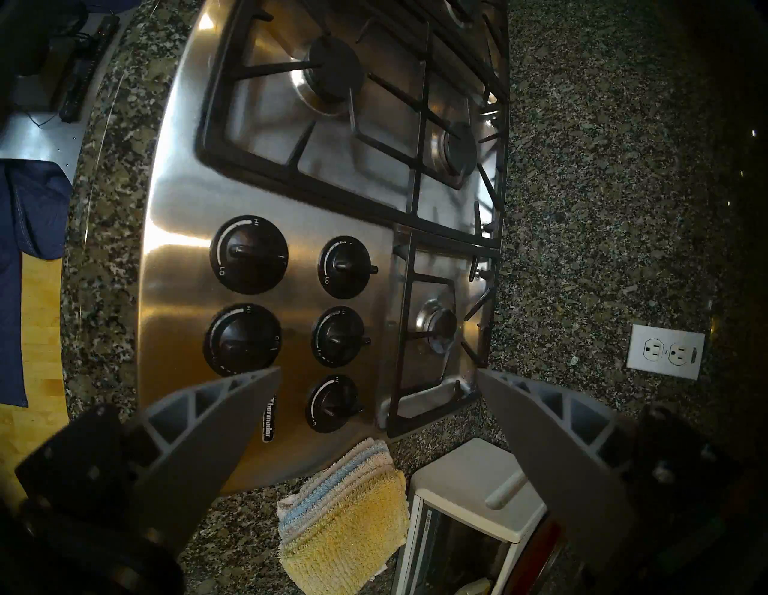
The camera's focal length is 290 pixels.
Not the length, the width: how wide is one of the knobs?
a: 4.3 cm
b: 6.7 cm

b

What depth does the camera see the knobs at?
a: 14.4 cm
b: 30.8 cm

b

